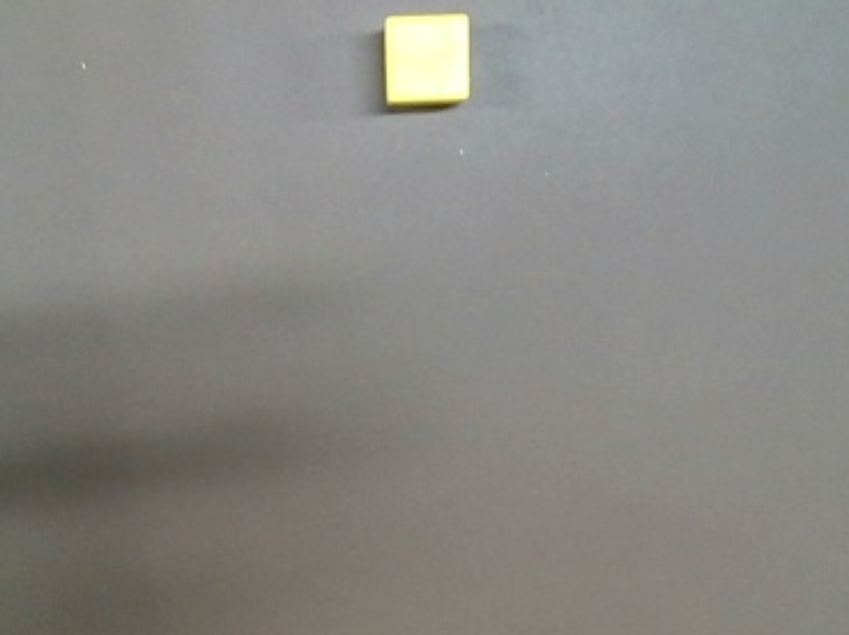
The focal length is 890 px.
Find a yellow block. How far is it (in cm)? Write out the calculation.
Location: (424, 47)
Edge pixels: (426, 14), (426, 104)
Size in the image = 104 - 14 = 90 px
Physical size ≈ 5.3 cm
Depth = focal length × physical size / size in the image = 890 × 5.3 / 90 = 52.4 cm
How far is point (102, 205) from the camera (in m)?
0.61
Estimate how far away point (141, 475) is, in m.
0.65
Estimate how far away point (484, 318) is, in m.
0.62
